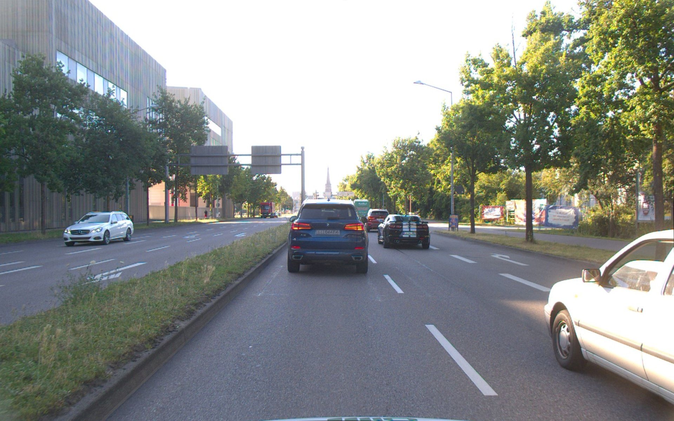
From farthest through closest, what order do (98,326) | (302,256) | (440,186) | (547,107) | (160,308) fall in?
(440,186) > (547,107) > (302,256) > (160,308) > (98,326)

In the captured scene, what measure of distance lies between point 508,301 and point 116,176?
38.0 metres

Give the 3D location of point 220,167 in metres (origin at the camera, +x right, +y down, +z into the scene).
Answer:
(-13.25, -4.10, 61.74)

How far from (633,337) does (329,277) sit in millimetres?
8932

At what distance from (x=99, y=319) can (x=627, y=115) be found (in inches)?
541

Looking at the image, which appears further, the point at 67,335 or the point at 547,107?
the point at 547,107

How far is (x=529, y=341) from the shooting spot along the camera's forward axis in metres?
6.78

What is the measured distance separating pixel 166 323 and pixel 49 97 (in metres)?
31.5

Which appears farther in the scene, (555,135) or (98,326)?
(555,135)

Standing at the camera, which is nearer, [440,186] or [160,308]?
[160,308]

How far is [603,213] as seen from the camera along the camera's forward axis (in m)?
36.7

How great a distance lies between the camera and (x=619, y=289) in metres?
4.57

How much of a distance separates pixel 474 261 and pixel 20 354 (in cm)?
1430

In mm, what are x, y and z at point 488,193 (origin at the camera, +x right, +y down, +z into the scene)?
(17326, -1550, 67071)

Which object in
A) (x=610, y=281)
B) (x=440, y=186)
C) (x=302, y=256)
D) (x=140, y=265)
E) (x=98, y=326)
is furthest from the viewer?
(x=440, y=186)

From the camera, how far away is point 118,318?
6.39 m

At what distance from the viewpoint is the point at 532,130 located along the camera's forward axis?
24.2 meters

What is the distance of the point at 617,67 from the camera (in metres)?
14.2

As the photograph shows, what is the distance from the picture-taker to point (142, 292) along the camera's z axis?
844 centimetres

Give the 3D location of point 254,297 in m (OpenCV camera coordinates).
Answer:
(-1.55, 1.51, 9.97)

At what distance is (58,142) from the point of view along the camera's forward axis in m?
35.3

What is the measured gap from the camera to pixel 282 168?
6198 centimetres

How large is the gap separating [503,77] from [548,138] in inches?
118
